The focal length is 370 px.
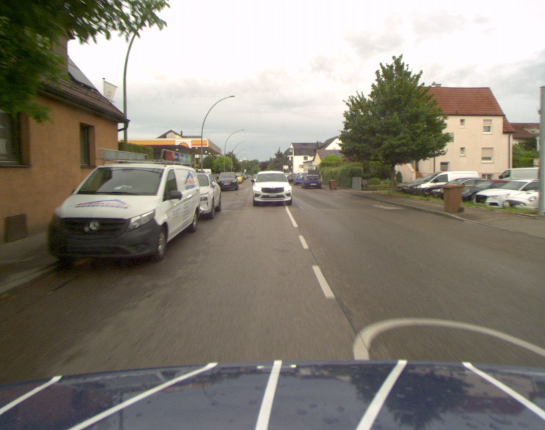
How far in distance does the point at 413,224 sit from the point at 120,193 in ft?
30.7

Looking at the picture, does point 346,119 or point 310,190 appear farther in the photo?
point 310,190

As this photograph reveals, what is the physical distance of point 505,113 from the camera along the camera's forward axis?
36.7 meters

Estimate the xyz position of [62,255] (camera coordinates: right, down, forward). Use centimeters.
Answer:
(-328, 61, 593)

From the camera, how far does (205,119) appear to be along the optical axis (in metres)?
38.8

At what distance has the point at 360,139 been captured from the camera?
80.9 ft

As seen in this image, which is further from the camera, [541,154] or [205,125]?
[205,125]

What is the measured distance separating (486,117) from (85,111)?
120 ft

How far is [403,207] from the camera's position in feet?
57.3

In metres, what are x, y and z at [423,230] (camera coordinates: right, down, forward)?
(4.43, 0.44, 10.82)

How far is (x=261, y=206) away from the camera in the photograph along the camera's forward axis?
711 inches

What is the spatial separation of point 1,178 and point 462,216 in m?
14.1

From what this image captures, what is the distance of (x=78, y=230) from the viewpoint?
606 centimetres

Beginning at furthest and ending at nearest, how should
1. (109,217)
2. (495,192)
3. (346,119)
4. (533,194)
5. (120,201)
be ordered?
(346,119), (495,192), (533,194), (120,201), (109,217)

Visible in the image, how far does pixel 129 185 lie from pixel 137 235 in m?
2.31

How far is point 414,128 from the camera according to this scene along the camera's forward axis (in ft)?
71.7

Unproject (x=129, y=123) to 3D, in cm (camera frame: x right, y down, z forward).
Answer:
(-581, -376, 1481)

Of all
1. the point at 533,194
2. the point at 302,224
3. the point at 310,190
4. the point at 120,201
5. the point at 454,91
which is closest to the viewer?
the point at 120,201

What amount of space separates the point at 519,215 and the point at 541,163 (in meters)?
1.92

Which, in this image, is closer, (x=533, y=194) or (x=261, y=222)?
(x=261, y=222)

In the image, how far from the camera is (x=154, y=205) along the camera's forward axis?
6915mm

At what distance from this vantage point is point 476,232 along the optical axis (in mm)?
10880

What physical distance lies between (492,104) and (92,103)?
39.3 meters
